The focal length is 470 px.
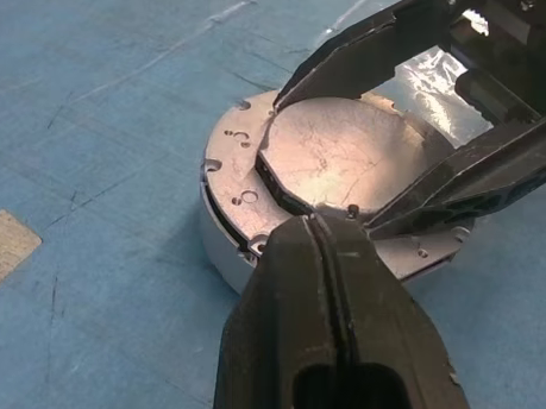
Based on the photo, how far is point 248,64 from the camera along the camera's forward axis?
26.2 cm

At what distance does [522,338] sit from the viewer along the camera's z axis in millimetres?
169

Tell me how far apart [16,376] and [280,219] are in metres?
0.093

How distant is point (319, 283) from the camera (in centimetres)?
7.2

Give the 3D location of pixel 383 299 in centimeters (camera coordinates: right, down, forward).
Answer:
(1.6, 1.4, 7.0)

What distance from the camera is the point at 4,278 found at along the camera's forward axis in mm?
158

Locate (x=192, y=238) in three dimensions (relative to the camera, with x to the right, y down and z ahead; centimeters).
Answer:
(-3.1, 1.3, 17.9)

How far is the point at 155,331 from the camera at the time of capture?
15.3 cm

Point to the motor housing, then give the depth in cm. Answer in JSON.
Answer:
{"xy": [236, 233], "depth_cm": 13.9}

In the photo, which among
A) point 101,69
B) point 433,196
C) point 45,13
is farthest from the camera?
point 45,13

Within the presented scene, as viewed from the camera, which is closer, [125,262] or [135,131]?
[125,262]

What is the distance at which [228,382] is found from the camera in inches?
2.40

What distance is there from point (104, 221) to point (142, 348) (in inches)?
2.19

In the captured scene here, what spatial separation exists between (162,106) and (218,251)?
107 millimetres

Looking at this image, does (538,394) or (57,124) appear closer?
(538,394)

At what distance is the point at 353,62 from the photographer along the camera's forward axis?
0.539 feet

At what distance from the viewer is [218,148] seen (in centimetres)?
15.6

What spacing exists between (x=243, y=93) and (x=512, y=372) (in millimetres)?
174
